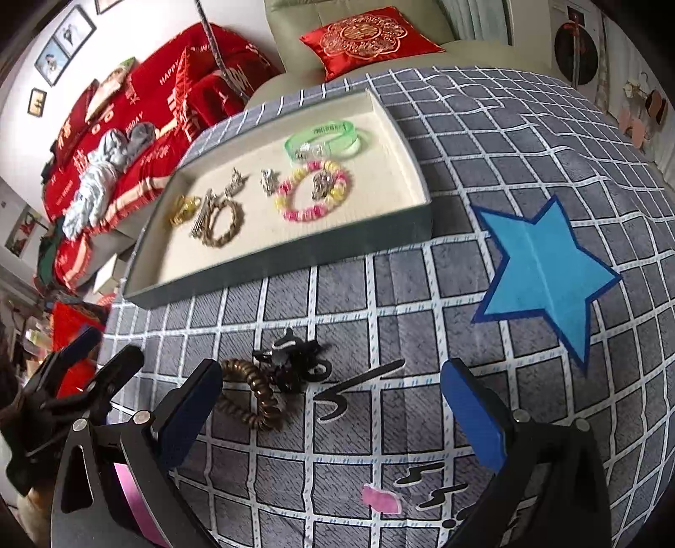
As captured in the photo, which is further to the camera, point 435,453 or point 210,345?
point 210,345

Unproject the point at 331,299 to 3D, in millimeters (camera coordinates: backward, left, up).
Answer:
(-168, -1, -7)

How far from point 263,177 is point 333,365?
0.20 metres

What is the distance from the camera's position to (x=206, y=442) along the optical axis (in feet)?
0.49

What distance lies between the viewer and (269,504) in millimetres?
118

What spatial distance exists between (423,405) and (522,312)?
80 millimetres

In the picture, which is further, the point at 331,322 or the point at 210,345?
the point at 210,345

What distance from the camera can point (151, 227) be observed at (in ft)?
0.84

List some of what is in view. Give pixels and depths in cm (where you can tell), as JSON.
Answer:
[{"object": "braided gold bracelet", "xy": [224, 224]}, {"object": "brown coil hair tie", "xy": [253, 396]}, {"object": "green bangle", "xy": [327, 137]}, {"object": "black clip", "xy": [295, 363], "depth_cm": 14.9}, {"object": "cream-lined tray", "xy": [295, 257], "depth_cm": 17.1}]

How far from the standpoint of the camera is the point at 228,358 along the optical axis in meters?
0.17

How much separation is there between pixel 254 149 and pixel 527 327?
0.34 metres

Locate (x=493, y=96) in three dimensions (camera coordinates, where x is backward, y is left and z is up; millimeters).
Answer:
(-215, -211, 247)

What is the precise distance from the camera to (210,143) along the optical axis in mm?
384

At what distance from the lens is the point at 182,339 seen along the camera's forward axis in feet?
0.65

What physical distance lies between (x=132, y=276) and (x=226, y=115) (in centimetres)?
77.6

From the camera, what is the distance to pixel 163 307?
22.5cm

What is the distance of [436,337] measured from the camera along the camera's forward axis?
0.14 metres

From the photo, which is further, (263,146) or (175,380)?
(263,146)
